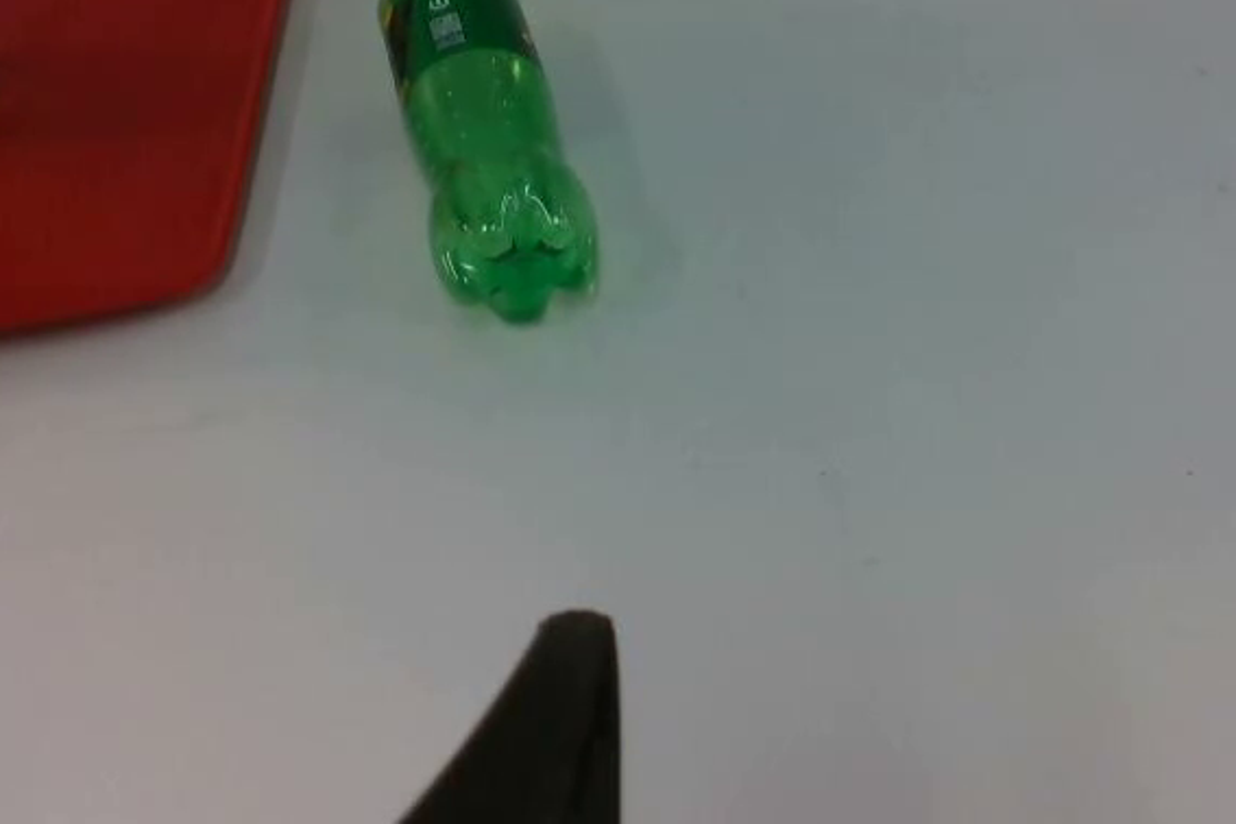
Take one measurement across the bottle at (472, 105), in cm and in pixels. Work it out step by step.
True size ≈ 5.7 cm
Edges: (408, 127), (546, 81)
Size in pixels = √((546 − 408)² + (127 − 81)²) = 145 px
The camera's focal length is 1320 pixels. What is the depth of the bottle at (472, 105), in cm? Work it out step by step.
Distance = focal length × true size / size in pixels = 1320 × 5.7 / 145 = 51.9 cm
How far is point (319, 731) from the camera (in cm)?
40.2
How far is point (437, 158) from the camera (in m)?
0.506
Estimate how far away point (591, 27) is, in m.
0.619
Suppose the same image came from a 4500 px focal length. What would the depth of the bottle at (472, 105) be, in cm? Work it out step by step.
Distance = focal length × true size / size in pixels = 4500 × 5.7 / 145 = 176.9 cm
